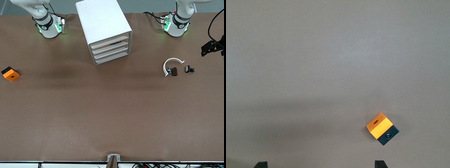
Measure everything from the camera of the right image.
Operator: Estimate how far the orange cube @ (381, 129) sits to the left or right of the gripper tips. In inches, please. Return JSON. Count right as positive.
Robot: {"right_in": 6.6}
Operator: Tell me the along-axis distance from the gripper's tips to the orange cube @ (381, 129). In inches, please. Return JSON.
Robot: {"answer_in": 15.9}
